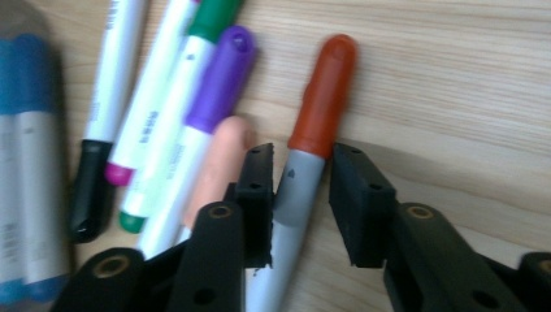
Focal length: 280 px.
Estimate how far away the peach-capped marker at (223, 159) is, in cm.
11.1
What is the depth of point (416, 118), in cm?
10.7
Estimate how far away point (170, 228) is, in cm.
11.5
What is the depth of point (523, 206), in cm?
9.4
